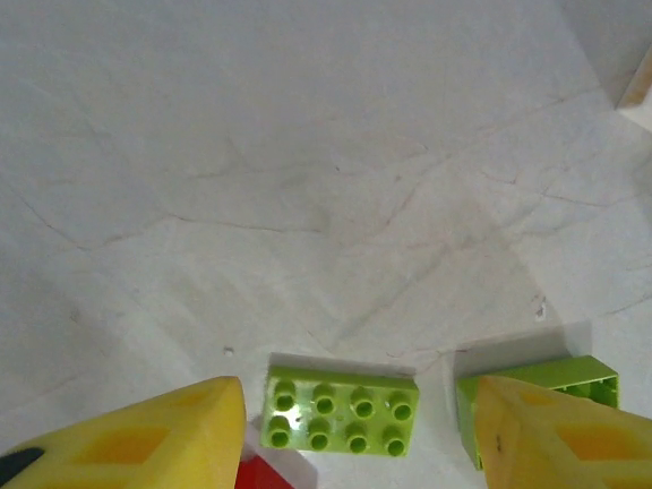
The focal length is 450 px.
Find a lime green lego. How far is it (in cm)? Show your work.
Location: (318, 411)
Opposite edges: (263, 406), (413, 420)
Size in pixels = sqrt((413 - 263)^2 + (420 - 406)^2) = 151 px
True size ≈ 6.1 cm
Depth = focal length * true size / size in pixels = 450 * 6.1 / 151 = 18.2 cm
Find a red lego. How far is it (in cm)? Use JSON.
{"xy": [260, 485], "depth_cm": 17.9}
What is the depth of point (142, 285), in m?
0.175
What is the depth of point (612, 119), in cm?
18.9
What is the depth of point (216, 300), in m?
0.180
